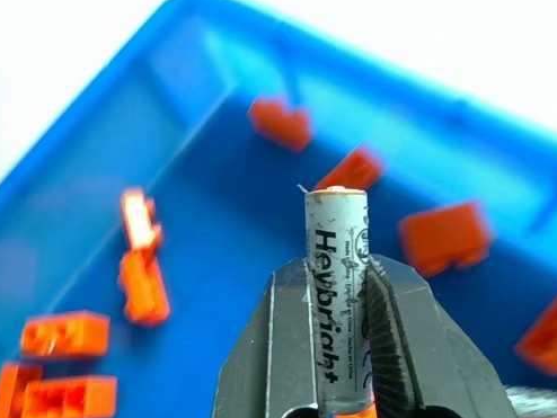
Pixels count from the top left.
battery pixel ... <337, 298>
